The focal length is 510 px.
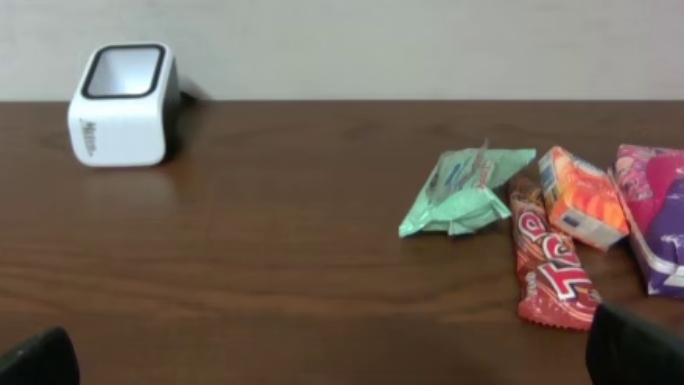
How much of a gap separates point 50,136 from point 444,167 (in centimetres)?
41.8

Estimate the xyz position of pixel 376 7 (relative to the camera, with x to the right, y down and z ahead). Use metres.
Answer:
(0.037, -0.204, 0.552)

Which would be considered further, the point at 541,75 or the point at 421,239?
the point at 541,75

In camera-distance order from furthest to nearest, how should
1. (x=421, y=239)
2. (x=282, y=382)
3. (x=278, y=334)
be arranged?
(x=421, y=239) > (x=278, y=334) > (x=282, y=382)

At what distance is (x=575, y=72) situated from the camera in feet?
1.942

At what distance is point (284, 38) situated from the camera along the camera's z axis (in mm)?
573

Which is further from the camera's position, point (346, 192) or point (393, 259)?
point (346, 192)

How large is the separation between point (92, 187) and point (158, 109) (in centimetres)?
9.3

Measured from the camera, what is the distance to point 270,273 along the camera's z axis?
358 millimetres

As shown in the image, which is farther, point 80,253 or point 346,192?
point 346,192

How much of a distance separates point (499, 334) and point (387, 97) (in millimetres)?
362

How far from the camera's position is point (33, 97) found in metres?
0.615

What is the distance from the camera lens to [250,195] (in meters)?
0.439

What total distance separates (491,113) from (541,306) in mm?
319

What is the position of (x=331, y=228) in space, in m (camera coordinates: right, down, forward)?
(-0.009, 0.028, 0.402)

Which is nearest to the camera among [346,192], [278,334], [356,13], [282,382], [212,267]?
[282,382]

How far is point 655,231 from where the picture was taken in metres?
0.327

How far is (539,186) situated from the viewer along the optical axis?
42.7 cm

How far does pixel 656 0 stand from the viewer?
54.8 centimetres

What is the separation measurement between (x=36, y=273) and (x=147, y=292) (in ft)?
0.289

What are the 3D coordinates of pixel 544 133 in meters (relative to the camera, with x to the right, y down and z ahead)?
(0.214, -0.063, 0.543)

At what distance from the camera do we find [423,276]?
0.358 m

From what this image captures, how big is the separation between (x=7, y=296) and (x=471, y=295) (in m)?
0.314
